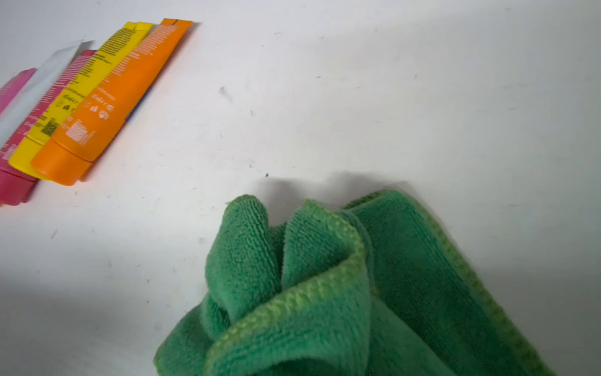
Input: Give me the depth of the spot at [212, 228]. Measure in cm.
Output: 12.8 centimeters.
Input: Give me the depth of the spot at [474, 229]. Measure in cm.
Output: 9.9 centimeters.
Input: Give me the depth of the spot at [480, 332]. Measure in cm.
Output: 8.0 centimeters.
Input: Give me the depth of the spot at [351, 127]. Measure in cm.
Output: 11.8 centimeters.
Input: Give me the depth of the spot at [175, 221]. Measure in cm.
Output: 13.5 centimeters.
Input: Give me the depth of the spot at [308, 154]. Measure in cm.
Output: 12.1 centimeters.
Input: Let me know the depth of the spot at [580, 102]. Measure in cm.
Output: 9.7 centimeters.
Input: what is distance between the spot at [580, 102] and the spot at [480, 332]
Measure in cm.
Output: 8.4 centimeters.
